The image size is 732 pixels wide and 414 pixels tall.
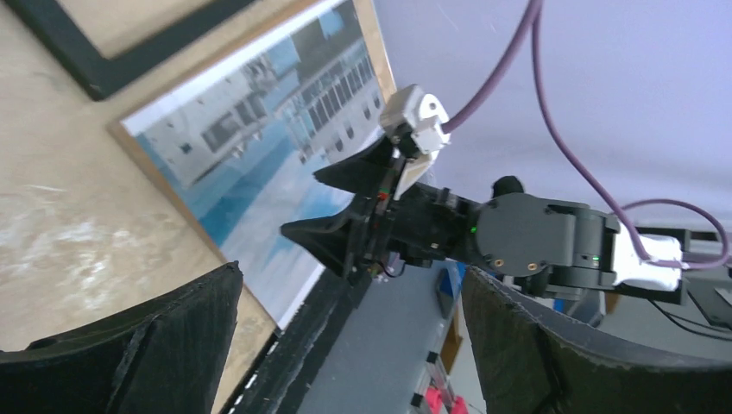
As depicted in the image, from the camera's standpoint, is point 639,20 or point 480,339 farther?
point 639,20

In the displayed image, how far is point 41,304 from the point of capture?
263 mm

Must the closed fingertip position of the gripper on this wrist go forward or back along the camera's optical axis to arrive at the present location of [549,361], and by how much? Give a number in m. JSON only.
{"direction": "back", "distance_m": 0.072}

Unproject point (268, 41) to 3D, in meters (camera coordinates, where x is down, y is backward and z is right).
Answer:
(-0.193, -0.422, -0.118)

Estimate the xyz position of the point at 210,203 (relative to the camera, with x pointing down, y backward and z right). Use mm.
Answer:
(-6, -373, -163)

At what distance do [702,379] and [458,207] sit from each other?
27.5cm

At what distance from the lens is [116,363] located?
7.3 cm

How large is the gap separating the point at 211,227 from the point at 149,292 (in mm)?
83

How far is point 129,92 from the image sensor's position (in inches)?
11.94

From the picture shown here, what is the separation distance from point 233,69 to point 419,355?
2.487ft

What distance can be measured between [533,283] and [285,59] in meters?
0.369

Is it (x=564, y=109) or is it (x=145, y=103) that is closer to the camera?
(x=145, y=103)

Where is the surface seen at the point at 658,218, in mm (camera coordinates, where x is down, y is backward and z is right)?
(17, -743, 580)

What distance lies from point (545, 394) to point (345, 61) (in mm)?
547

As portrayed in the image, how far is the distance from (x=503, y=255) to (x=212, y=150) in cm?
29.1

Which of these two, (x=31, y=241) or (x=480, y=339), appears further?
(x=31, y=241)

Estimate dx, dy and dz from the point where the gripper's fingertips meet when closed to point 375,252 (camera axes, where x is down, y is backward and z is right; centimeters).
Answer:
(1.1, -16.8, 1.1)

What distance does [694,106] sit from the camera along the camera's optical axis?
583 mm

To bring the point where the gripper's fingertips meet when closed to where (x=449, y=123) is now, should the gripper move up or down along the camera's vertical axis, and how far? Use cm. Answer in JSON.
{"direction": "up", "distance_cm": 8.7}

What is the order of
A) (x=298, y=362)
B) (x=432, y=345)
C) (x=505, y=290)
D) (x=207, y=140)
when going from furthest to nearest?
(x=432, y=345), (x=298, y=362), (x=207, y=140), (x=505, y=290)

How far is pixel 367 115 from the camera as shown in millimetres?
616

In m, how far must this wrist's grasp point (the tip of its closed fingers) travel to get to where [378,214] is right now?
0.141

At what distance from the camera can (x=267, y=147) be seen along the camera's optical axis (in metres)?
0.432

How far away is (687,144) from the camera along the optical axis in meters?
0.626

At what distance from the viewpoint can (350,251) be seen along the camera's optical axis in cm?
30.4

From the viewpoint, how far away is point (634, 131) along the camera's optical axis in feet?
2.124

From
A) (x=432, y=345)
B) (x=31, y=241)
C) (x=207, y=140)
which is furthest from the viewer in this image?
(x=432, y=345)
